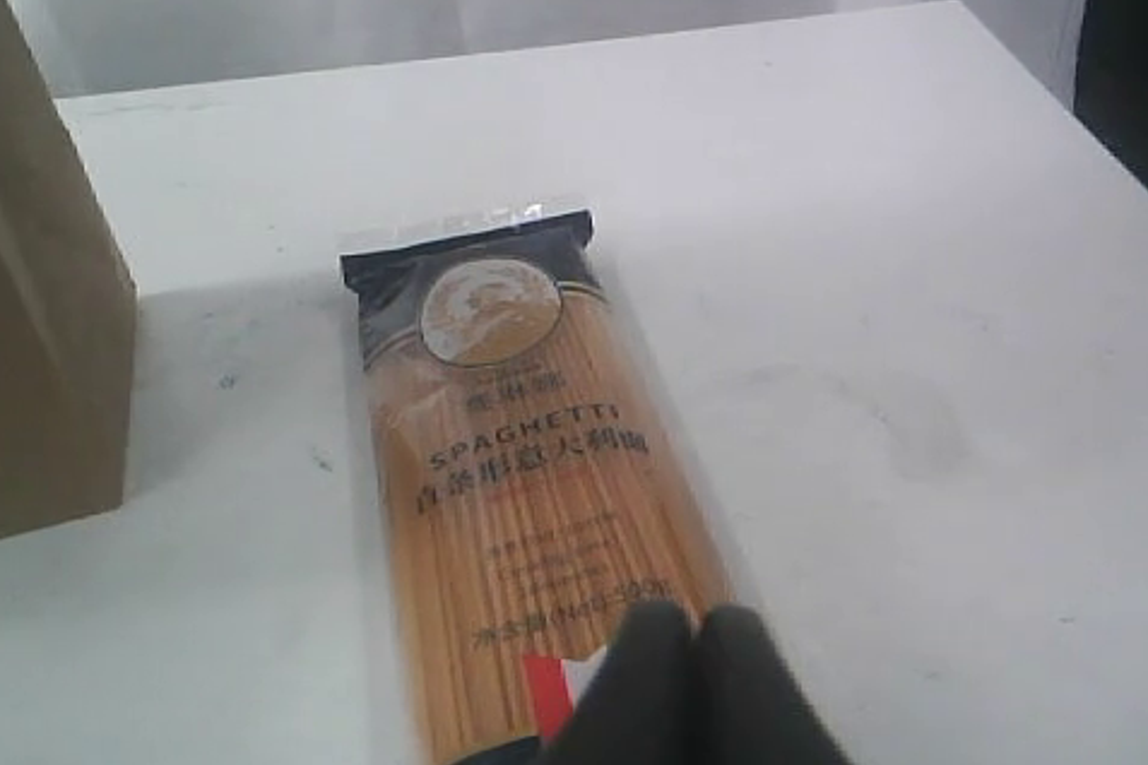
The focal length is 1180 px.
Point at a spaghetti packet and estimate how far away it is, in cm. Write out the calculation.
Position in the image: (540, 506)
Opposite edges: (390, 554), (698, 512)
Size in the image = sqrt((698 - 390)^2 + (554 - 512)^2) = 311 px
True size ≈ 9.0 cm
Distance from the camera = focal length * true size / size in the image = 1180 * 9.0 / 311 = 34.1 cm
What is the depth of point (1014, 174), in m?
0.54
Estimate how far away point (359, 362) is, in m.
0.45
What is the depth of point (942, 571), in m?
0.34
